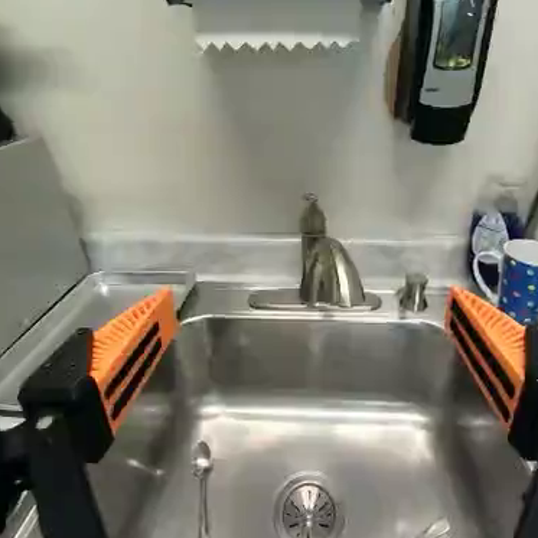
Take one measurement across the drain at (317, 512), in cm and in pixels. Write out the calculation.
True size ≈ 10.9 cm
Edges: (274, 512), (342, 512)
Size in pixels = 342 - 274 = 68 px
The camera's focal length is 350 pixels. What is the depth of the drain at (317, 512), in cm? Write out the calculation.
Depth = focal length × true size / size in pixels = 350 × 10.9 / 68 = 56.1 cm
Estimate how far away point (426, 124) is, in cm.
54.4
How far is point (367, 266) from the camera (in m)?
0.737
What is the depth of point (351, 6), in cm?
39.6
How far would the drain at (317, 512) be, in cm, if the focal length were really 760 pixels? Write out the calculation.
Depth = focal length × true size / size in pixels = 760 × 10.9 / 68 = 121.8 cm
